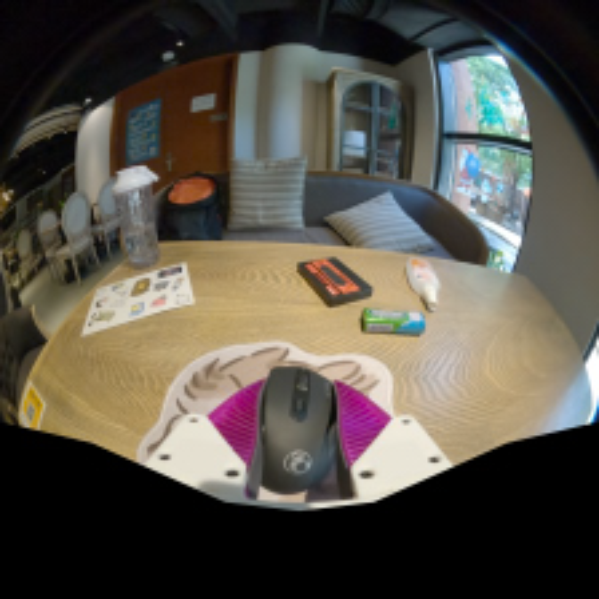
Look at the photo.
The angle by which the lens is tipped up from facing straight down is 55°.
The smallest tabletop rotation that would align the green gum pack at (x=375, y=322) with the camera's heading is 84°.
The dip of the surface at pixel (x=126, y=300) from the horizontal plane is 0°.
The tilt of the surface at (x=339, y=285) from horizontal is 1°.
